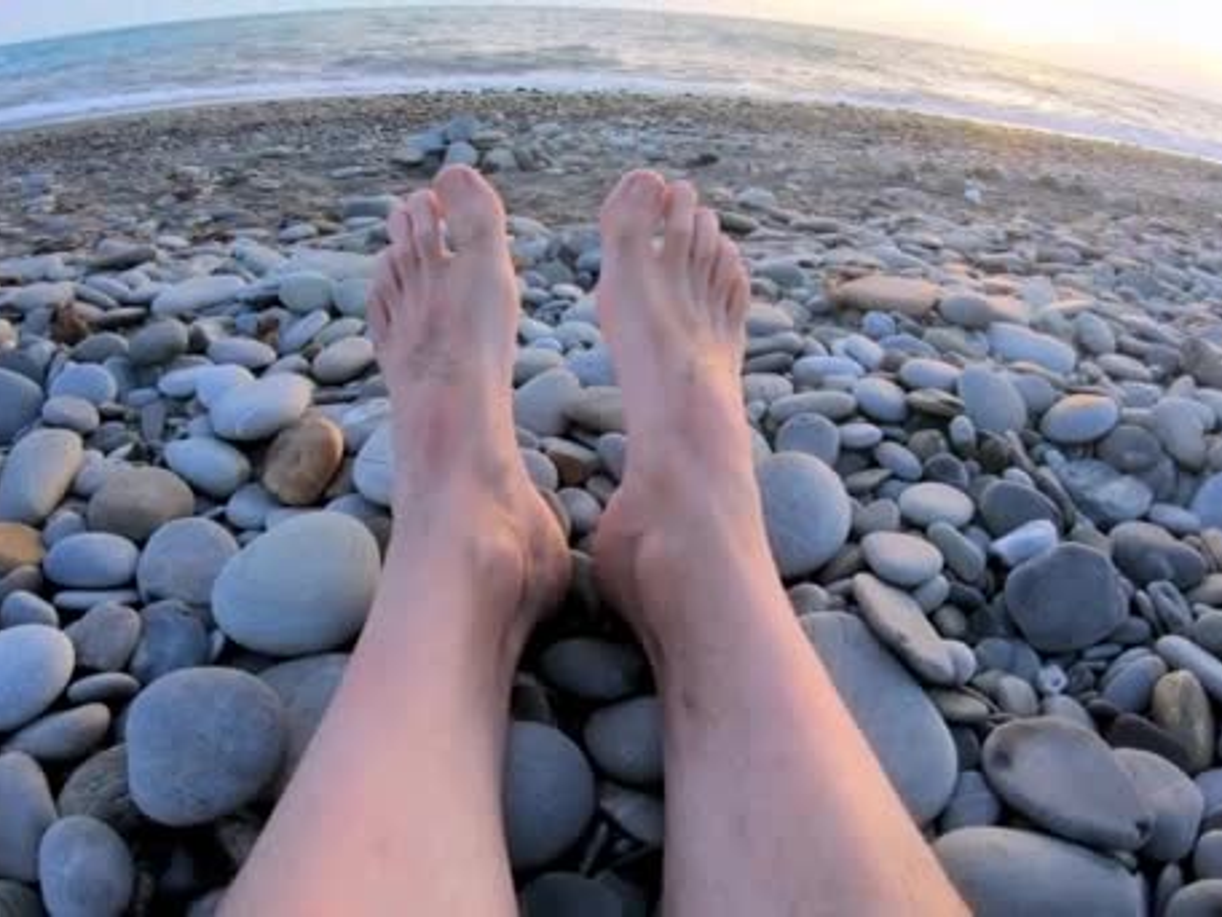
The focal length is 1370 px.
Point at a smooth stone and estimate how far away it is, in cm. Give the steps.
Position in the image: (888, 711)
Opposite edges: (826, 612), (944, 805)
Span in the image = √((944 - 826)² + (805 - 612)²) = 226 px
Real span ≈ 10.0 cm
Distance from the camera = focal length × real span / span in the image = 1370 × 10.0 / 226 = 60.6 cm
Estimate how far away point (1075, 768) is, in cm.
58.0
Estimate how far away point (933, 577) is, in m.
0.677
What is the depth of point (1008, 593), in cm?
67.8
